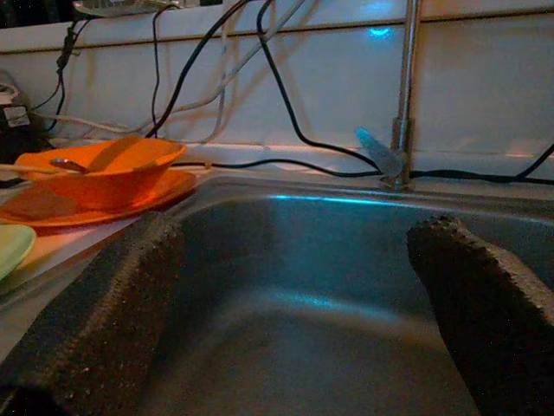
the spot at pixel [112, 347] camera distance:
61 mm
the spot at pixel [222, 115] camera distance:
556 mm
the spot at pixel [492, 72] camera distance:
406 mm
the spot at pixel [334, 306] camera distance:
459 mm
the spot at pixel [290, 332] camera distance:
443 mm
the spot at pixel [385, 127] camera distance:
469 mm
